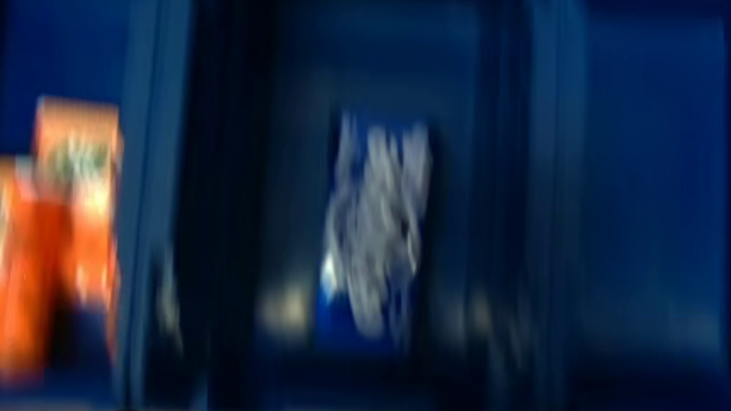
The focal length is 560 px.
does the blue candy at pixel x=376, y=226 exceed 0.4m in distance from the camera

No.

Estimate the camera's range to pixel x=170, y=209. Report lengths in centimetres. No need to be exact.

14cm.

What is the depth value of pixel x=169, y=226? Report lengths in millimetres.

135mm.

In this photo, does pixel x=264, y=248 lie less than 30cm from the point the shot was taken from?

Yes.

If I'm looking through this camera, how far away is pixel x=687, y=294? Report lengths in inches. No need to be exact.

8in.

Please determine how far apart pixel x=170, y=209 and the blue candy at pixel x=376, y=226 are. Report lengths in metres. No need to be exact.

0.07m.

